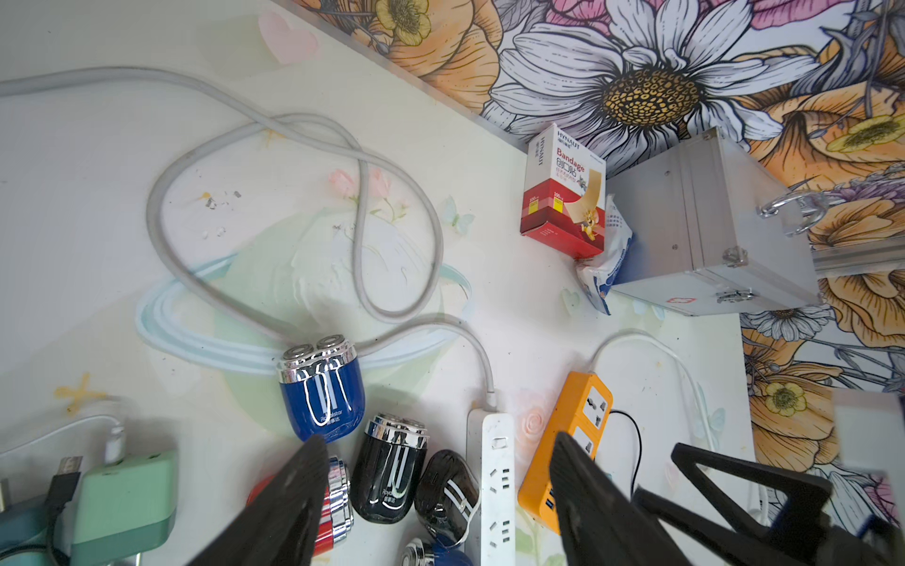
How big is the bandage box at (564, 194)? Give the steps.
Real size ≈ 14.1 cm
Edges: (560, 251), (570, 137)
Apparent size = √((570 - 560)² + (251 - 137)²) = 114 px
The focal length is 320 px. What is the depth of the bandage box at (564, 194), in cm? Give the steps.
Distance = focal length × real size / apparent size = 320 × 14.1 / 114 = 39.6 cm
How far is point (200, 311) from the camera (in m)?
0.234
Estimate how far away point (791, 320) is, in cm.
64.5
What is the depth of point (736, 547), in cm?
16.0
